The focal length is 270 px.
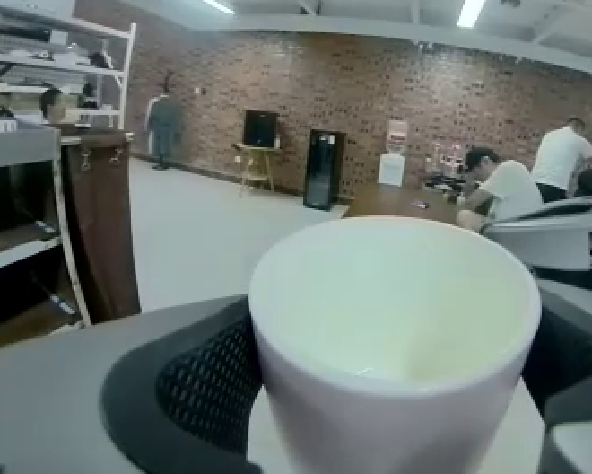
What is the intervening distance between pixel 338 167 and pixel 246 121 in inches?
55.56

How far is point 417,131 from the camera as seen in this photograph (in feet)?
10.239

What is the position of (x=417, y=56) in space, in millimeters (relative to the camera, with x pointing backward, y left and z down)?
(-2738, -1479, -2329)

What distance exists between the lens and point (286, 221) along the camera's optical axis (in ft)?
10.661

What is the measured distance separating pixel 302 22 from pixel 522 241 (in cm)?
428.1

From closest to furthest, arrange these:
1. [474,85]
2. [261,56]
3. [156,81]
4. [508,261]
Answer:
1. [508,261]
2. [474,85]
3. [261,56]
4. [156,81]

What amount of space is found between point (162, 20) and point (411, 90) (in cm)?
491.7

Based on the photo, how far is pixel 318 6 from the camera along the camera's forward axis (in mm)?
3007

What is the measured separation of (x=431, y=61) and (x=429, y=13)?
69.0 cm

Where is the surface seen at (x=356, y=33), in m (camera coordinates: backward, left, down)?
(-2.908, -0.656, -2.706)

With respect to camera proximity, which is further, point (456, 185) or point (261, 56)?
point (261, 56)

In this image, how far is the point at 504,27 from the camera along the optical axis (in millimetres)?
2022

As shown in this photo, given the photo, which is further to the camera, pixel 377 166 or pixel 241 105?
pixel 241 105

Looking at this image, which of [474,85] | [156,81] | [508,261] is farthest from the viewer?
[156,81]

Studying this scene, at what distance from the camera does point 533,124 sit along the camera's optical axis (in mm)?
2395

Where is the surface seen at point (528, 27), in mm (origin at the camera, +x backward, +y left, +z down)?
(-1874, -2846, -2576)

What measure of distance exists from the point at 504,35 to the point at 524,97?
915mm

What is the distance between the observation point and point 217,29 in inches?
148.34

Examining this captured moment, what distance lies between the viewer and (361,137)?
3469 millimetres

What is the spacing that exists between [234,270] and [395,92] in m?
2.863

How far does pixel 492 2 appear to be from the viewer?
1703mm

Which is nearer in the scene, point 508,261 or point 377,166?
point 508,261

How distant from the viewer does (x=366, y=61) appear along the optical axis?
9.990ft
